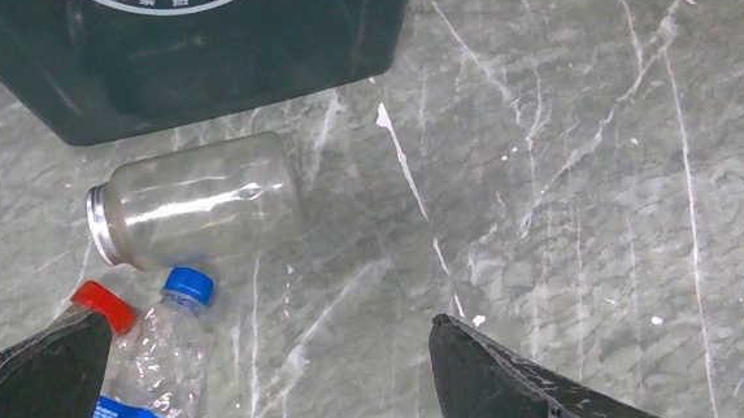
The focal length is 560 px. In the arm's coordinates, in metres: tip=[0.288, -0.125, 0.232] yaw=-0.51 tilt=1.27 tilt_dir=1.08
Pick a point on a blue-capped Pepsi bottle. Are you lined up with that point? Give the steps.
Blue-capped Pepsi bottle: at (144, 414)
Where the gripper would land if lowered vertically: (299, 414)
Offset right in the picture ≈ -0.087 m
Offset up in the picture ≈ -0.005 m
Picture right, in the arm's axes = (cos(yaw), sin(yaw)) = (cos(-0.51), sin(-0.51)) = (0.873, -0.488)
Picture up, in the arm's axes = (-sin(yaw), cos(yaw)) = (0.488, 0.873)
Move = offset right × picture right + offset up × picture up = -0.087 × (0.873, -0.488) + (-0.005) × (0.488, 0.873) = (-0.078, 0.038) m
Goal = tip + move = (0.288, -0.125) + (-0.078, 0.038) = (0.210, -0.087) m
Distance to move = √((-0.078)² + 0.038²) = 0.087 m
Lined up (within 0.02 m)? 0.087 ≥ 0.02, so no
